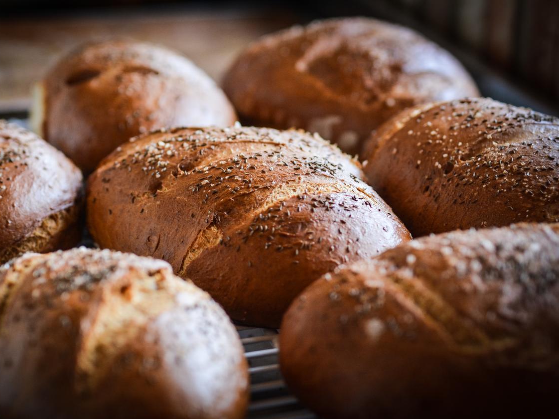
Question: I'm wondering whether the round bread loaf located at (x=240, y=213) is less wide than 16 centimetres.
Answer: Yep.

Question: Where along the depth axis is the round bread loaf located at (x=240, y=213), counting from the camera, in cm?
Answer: Around 62.0 centimetres.

